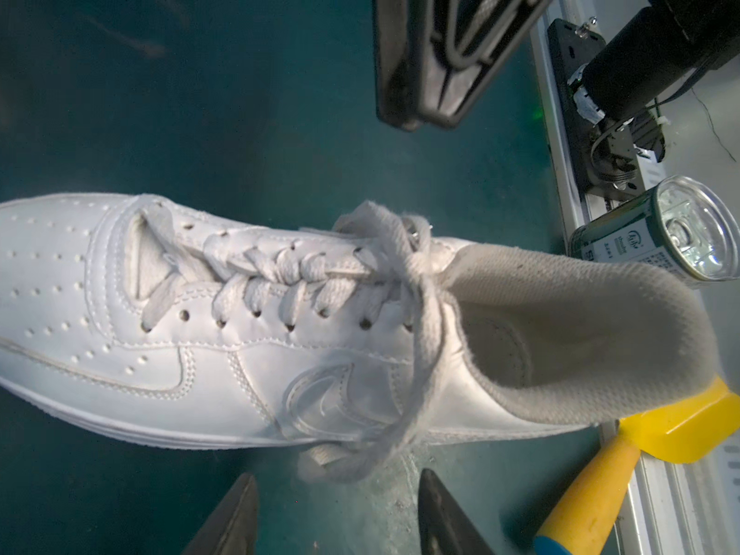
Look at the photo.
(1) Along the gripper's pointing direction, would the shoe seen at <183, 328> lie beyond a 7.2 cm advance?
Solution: no
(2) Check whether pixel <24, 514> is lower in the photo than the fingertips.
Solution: yes
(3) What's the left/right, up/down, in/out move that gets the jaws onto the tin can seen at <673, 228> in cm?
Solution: right: 22.3 cm, then up: 3.9 cm, then forward: 14.0 cm
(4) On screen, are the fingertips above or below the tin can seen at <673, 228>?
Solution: below
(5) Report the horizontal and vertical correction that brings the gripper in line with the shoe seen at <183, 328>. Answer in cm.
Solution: left: 5.1 cm, then up: 3.3 cm
